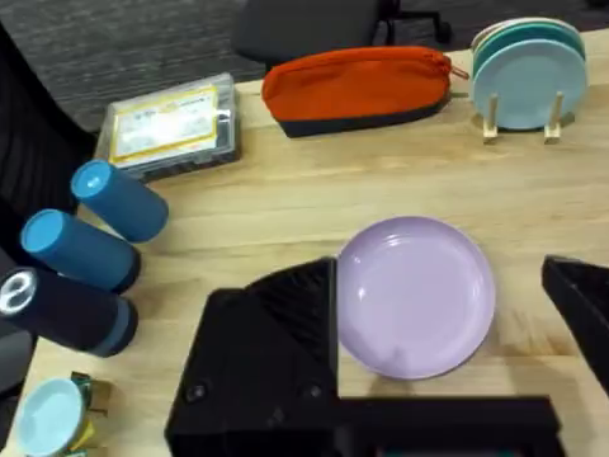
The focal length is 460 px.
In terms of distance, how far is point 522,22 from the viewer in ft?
1.52

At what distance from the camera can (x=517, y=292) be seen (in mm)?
467

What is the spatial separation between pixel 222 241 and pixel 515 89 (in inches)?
15.51

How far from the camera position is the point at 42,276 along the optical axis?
49.2 centimetres

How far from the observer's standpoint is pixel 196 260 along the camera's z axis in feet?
1.99

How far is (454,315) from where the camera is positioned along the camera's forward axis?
0.47 m

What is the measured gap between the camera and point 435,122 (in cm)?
58.9

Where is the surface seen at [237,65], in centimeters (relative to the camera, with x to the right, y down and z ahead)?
(-29.9, -74.2, 213.9)

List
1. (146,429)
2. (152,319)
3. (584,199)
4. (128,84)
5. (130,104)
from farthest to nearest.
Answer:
(128,84) > (130,104) > (152,319) > (146,429) > (584,199)

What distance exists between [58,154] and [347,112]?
619 millimetres

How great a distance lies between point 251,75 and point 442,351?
185.5 centimetres

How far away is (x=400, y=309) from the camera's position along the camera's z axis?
19.51 inches

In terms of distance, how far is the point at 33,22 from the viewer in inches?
111.63

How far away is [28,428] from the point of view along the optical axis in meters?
0.52

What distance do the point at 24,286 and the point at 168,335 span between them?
16.1 centimetres

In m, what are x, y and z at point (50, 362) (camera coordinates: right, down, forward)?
(-0.320, 0.169, 0.606)

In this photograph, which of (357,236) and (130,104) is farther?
(130,104)

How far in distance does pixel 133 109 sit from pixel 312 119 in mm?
284

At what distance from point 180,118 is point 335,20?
0.87 meters

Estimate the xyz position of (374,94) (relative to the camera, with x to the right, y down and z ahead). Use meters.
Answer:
(0.088, -0.166, 0.570)

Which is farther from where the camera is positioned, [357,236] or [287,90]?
[287,90]

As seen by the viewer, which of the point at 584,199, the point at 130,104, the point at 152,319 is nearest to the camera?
the point at 584,199

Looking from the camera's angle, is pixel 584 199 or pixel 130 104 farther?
pixel 130 104
